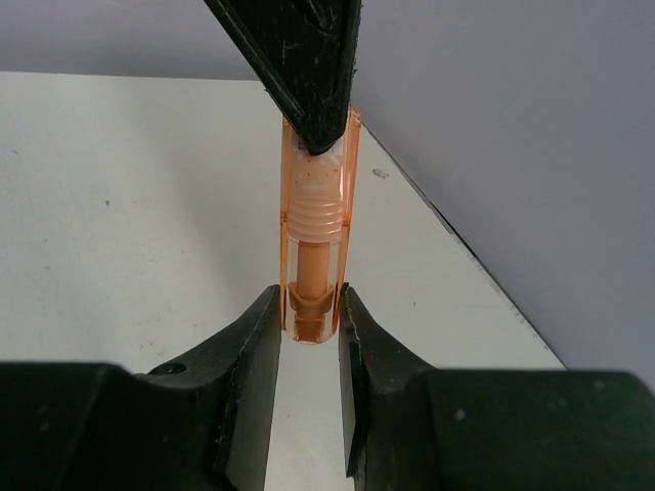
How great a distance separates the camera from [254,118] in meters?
0.675

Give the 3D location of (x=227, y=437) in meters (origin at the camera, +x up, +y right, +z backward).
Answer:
(-0.030, -0.016, -0.064)

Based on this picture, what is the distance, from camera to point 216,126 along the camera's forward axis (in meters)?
0.624

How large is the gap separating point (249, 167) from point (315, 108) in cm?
49.4

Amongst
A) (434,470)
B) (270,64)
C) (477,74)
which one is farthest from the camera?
(477,74)

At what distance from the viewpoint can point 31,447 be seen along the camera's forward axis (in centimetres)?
3.0

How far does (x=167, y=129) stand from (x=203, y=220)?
174 millimetres

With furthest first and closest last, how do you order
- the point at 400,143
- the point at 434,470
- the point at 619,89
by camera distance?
the point at 400,143 > the point at 619,89 > the point at 434,470

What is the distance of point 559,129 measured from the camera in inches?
21.99

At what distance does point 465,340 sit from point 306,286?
1.540 feet

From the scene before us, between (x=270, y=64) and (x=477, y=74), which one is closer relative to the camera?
(x=270, y=64)

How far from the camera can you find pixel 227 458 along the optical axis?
0.216 feet

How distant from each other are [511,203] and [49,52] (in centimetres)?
73.1

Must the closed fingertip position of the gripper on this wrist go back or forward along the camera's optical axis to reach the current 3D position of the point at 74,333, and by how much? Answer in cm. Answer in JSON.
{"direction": "forward", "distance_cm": 21.7}

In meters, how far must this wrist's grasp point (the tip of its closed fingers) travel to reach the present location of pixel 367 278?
0.407

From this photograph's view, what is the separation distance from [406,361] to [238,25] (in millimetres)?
99

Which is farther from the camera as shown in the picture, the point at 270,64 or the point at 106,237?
the point at 106,237

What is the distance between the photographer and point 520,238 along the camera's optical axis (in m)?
0.637

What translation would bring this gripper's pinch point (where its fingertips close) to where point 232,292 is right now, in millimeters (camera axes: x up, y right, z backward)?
(-29, -102, -308)

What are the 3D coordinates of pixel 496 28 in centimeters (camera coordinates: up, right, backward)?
(33.4, 25.2, -59.2)

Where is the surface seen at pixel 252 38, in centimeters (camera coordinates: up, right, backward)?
(6.0, -2.1, -11.3)

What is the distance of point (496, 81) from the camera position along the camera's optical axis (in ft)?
2.002

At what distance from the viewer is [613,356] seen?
1.850 ft

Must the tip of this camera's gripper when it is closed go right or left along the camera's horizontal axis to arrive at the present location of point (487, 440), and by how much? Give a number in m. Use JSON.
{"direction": "right", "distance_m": 0.019}

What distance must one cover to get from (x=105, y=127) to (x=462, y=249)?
1.897 feet

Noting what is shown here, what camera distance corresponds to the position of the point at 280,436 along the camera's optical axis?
15.08 inches

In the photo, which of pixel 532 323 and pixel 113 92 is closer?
pixel 113 92
